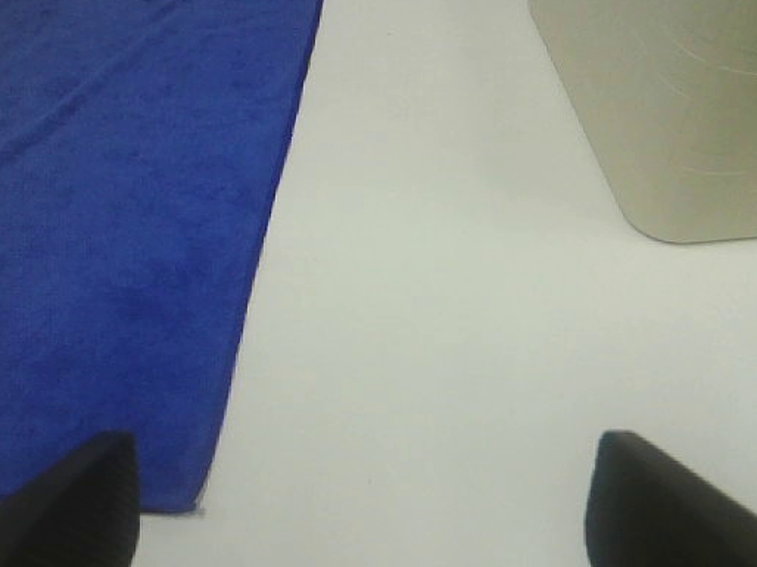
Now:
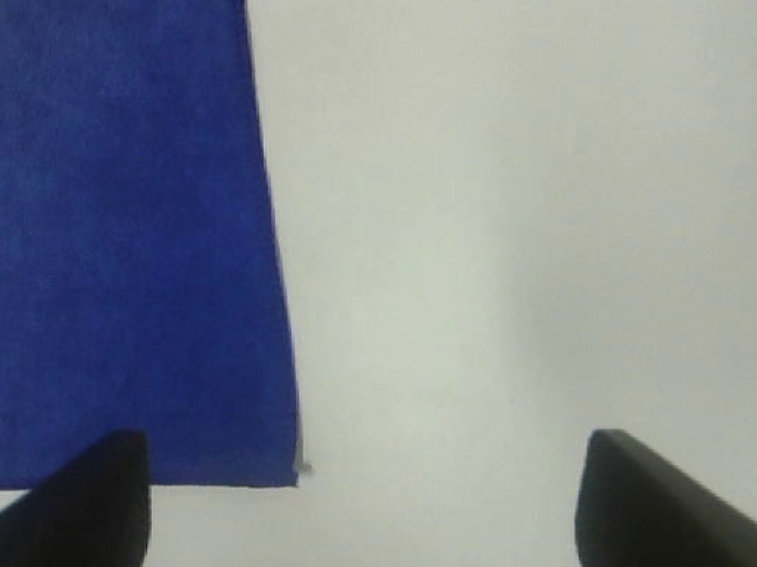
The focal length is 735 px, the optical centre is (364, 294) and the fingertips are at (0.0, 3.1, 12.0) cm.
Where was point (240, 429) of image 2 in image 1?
[160, 472]
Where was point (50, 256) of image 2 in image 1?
[60, 336]
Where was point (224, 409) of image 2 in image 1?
[151, 457]
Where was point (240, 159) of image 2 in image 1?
[231, 307]
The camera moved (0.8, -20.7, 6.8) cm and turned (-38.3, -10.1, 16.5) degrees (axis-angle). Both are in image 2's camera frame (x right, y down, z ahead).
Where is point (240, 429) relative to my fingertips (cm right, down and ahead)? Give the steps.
Match in image 1: (160, 472)
Lens distortion: small
Corrected for the turn = (160, 472) rotated by (38.3, 10.1, -16.5) degrees = (277, 0)
Disparity in y = 0 - 429 = -429 px
Pixels from centre = 0 - 294 = -294 px
Depth = (focal length * move down - pixels from centre * move ahead) / disparity = (735 * (-20.7) - (-294) * 6.8) / (-429) = (-15214.5 - (-1999.2)) / (-429) = -13215.3 / (-429) = 30.8 cm
Right of the camera = (x - centre x) * depth / focal length = (240 - 364) * 30.8 / 735 = -5.2 cm
Down from the camera = (y - centre y) * depth / focal length = (429 - 294) * 30.8 / 735 = 5.7 cm
Offset = (right, down, depth) - fingertips = (-5.2, 5.7, 30.8) - (0.0, 3.1, 12.0) = (-5.2, 2.6, 18.8) cm
Is that point where the fingertips would close? no
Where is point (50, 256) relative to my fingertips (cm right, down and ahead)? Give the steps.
Match in image 1: (60, 336)
Lens distortion: small
Corrected for the turn = (60, 336) rotated by (38.3, 10.1, -16.5) degrees = (118, -113)
Disparity in y = -113 - 256 = -369 px
Pixels from centre = -113 - 294 = -407 px
Depth = (focal length * move down - pixels from centre * move ahead) / disparity = (735 * (-20.7) - (-407) * 6.8) / (-369) = (-15214.5 - (-2767.6)) / (-369) = -12446.9 / (-369) = 33.7 cm
Right of the camera ~ -14.2 cm
Down from the camera ~ -1.7 cm
Offset = (right, down, depth) - fingertips = (-14.2, -1.7, 33.7) - (0.0, 3.1, 12.0) = (-14.2, -4.8, 21.7) cm
Is that point where the fingertips would close? no
